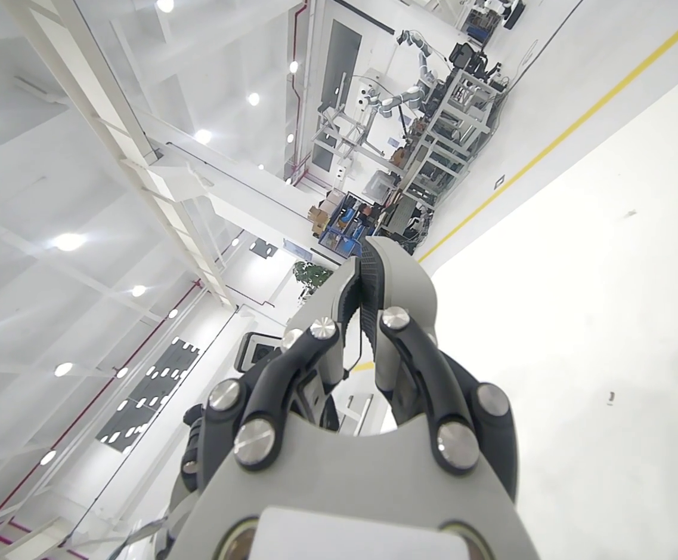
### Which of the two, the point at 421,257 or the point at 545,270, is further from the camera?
the point at 421,257

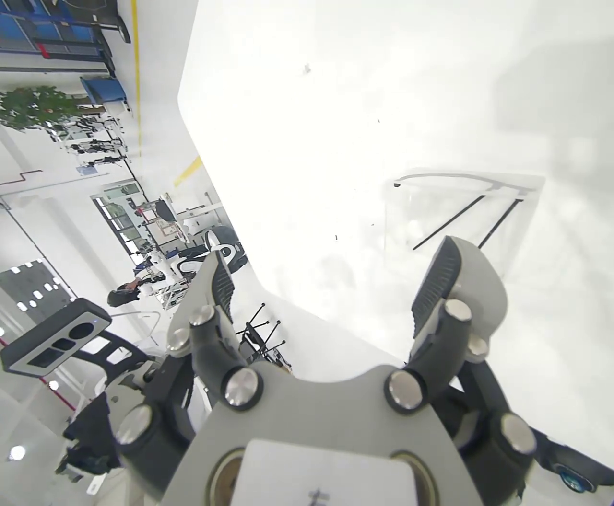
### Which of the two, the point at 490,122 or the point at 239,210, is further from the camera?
the point at 239,210

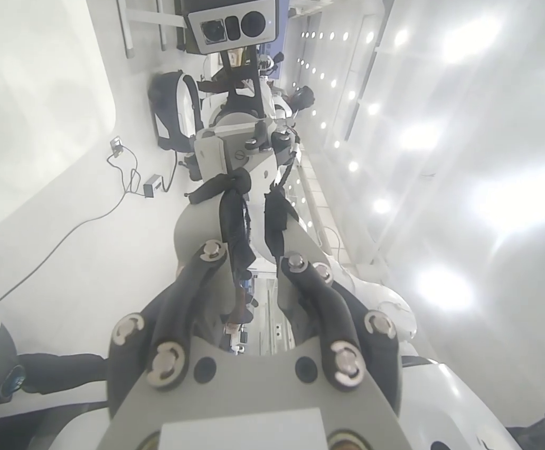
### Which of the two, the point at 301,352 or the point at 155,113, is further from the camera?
the point at 155,113

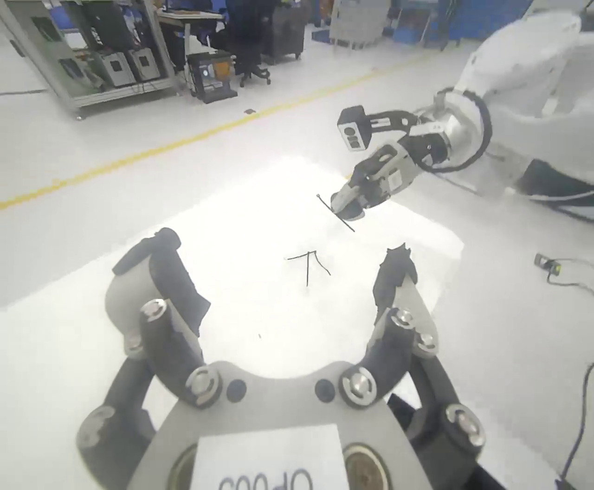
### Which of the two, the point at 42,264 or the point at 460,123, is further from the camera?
the point at 42,264

